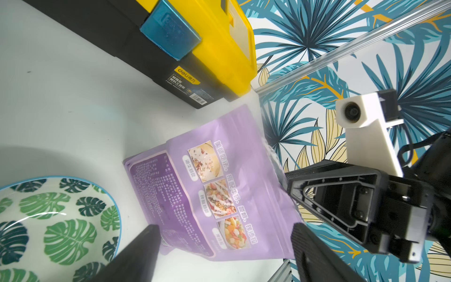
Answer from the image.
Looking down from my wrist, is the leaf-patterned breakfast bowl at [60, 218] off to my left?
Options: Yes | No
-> Yes
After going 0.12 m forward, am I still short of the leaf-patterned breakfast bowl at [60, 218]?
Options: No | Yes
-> No
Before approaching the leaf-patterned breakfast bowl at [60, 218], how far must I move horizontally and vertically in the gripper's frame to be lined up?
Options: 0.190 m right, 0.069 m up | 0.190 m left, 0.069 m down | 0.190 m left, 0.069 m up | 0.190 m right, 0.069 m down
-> 0.190 m left, 0.069 m down
